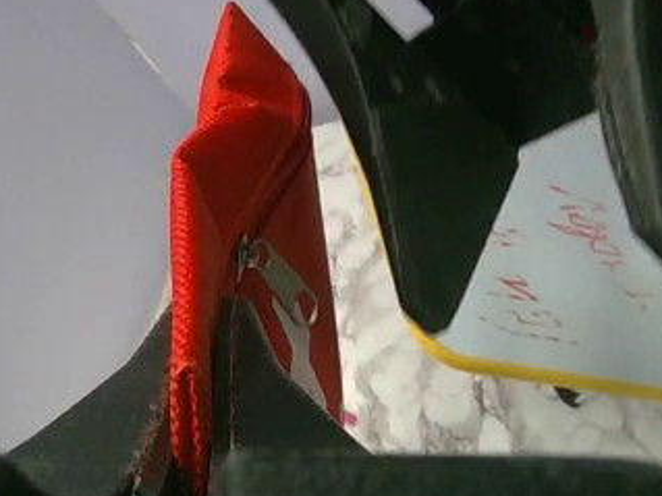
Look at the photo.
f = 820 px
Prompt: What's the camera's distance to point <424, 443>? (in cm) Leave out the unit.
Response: 65.1

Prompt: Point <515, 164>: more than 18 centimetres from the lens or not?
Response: Yep

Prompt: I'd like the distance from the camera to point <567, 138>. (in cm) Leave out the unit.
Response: 65.4

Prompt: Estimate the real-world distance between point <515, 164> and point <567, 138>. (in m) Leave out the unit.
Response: 0.429

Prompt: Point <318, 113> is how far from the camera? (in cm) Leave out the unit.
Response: 102.5

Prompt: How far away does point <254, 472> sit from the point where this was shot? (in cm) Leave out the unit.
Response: 3.5

